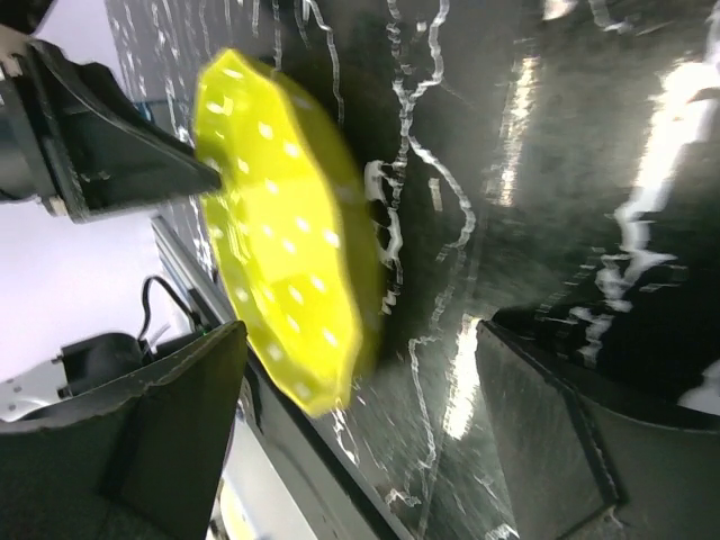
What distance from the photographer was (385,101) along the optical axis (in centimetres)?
16.1

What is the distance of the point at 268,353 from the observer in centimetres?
28.2

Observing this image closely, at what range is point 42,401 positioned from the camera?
0.39m

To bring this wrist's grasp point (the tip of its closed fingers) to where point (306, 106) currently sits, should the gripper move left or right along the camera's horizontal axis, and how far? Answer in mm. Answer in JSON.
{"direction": "left", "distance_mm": 21}

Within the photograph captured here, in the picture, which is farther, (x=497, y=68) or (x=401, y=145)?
(x=401, y=145)

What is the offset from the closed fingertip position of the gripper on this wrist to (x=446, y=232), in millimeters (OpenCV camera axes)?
(30, -34, 5)

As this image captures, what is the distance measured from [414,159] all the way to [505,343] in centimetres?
7.2

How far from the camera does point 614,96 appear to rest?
3.81 inches

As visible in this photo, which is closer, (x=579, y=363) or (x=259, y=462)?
(x=579, y=363)

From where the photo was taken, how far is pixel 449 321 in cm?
16.6

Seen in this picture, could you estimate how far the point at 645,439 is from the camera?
0.06m

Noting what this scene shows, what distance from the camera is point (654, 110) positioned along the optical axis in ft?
0.30

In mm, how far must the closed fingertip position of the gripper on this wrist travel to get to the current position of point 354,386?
110

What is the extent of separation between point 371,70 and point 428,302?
90 millimetres

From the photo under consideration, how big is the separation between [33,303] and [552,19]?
30.55 inches

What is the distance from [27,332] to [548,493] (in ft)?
2.61

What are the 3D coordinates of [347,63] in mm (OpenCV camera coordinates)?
(-7, -83, 172)

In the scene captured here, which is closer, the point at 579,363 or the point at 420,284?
the point at 579,363

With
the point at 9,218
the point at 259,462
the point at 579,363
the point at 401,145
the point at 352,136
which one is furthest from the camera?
the point at 9,218

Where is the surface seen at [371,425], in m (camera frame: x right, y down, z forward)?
(0.004, 0.085, 0.248)

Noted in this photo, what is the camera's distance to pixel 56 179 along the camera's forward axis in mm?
258

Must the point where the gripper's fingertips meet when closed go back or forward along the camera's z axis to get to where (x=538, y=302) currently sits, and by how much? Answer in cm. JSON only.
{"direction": "back", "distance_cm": 1.9}

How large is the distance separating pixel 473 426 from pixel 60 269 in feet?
2.28

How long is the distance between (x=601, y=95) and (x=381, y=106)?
82 millimetres

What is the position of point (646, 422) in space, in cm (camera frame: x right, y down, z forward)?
(4.2, 2.2, 6.5)

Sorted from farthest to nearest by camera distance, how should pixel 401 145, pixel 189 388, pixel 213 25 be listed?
pixel 213 25, pixel 401 145, pixel 189 388

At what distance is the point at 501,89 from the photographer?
120 millimetres
